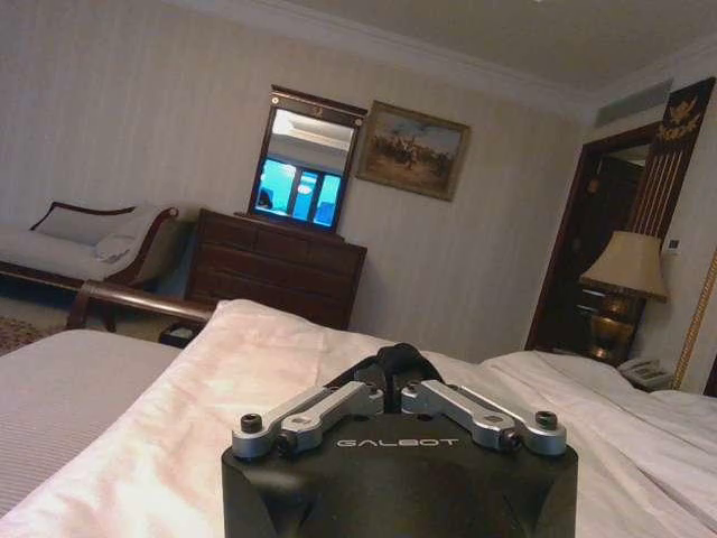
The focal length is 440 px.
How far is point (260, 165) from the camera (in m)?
3.236
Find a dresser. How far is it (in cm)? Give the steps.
Position in the image: (292, 269)
Opposite edges: (194, 253), (356, 284)
Size in pixels = √((356 − 194)² + (284 − 253)²) = 165 px
Actual size ≈ 108.1 cm
Distance from the camera = focal length × actual size ÷ size in pixels = 440 × 108.1 ÷ 165 = 288.3 cm
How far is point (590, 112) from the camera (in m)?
3.423
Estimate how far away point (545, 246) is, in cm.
355.6
